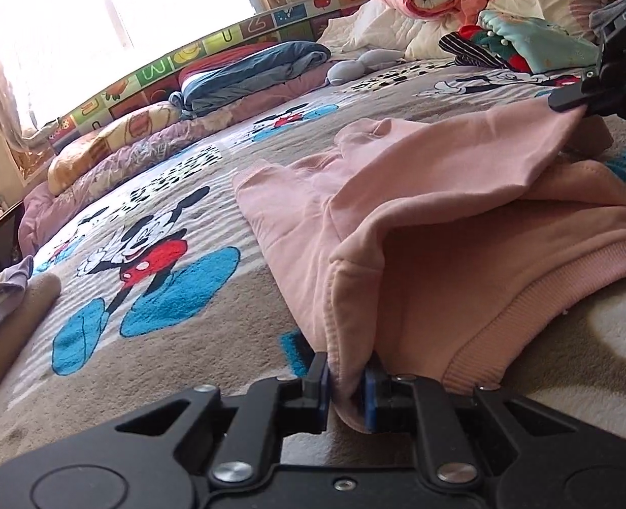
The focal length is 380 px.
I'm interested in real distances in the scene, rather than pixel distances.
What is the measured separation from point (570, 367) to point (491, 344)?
0.034 m

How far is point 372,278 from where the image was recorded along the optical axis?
126 millimetres

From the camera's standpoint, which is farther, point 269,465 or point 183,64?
point 183,64

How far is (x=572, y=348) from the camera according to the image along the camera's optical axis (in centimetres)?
12.0

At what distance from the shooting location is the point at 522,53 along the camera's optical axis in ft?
1.630

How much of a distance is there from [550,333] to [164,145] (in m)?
1.281

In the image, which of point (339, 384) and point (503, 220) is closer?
point (339, 384)

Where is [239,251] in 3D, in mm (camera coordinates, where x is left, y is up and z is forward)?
(57, 2, 288)

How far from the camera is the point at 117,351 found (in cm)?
23.7

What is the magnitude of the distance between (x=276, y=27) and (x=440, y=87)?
1318 millimetres

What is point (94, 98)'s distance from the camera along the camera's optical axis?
140.2 centimetres

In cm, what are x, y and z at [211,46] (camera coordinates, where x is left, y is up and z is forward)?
(47.9, 94.7, 149.9)

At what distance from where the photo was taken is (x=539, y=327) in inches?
5.11

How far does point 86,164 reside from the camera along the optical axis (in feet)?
3.956

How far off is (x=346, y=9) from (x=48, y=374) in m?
1.915

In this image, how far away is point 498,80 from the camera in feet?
1.616

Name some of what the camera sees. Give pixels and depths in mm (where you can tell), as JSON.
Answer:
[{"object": "plush grey cartoon-mouse blanket", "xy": [152, 261], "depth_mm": 354}, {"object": "soft pink cotton sweatshirt", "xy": [446, 231]}]

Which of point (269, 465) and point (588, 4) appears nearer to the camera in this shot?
point (269, 465)
